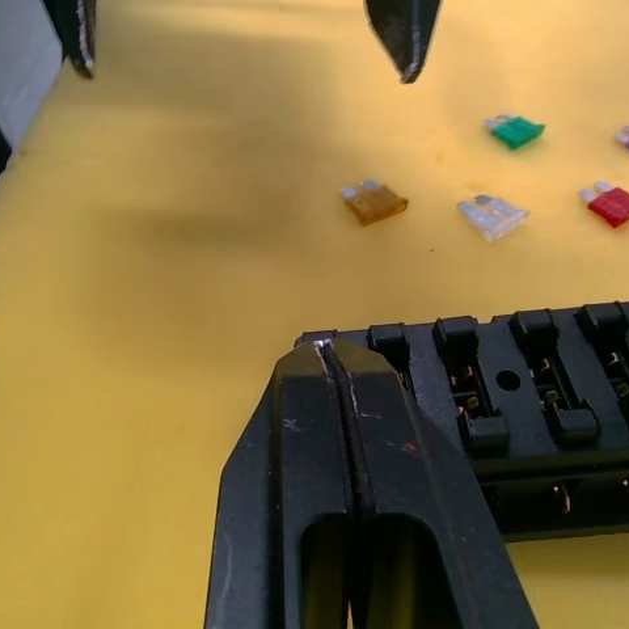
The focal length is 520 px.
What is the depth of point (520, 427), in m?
0.108
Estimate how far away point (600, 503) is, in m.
0.114
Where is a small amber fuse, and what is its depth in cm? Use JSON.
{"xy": [371, 199], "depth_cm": 18.0}
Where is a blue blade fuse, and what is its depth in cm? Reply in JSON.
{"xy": [486, 212], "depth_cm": 18.2}
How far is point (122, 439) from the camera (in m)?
0.128
